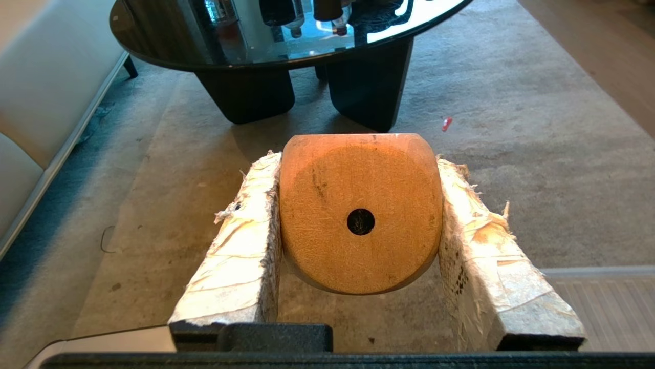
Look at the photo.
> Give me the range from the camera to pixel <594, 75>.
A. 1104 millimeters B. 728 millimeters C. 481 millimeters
A
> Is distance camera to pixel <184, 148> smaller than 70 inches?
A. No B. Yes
B
